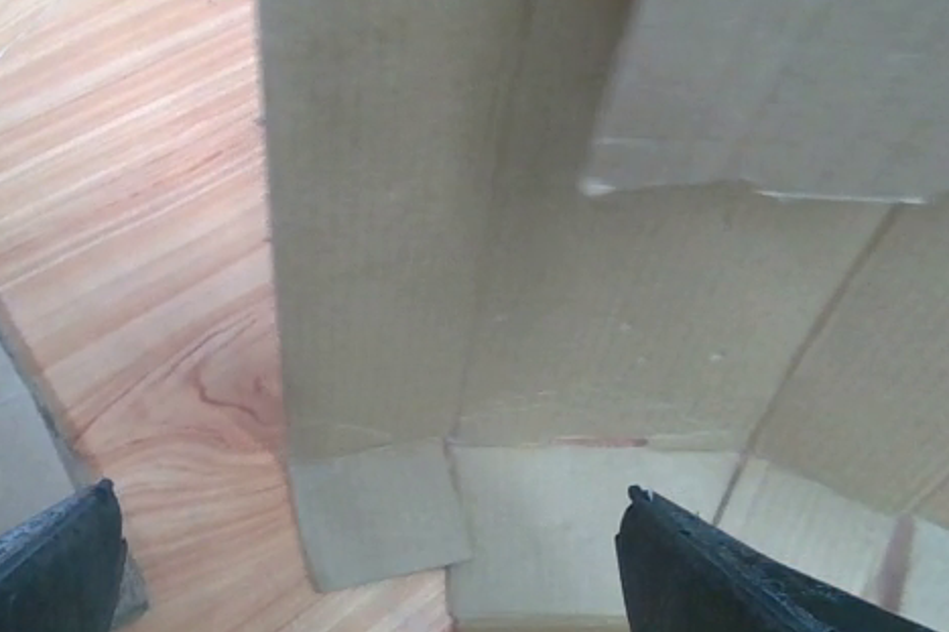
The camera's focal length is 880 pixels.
**Are my fingertips within 360 millimetres of the box near (905, 381)? Return a boolean.**
True

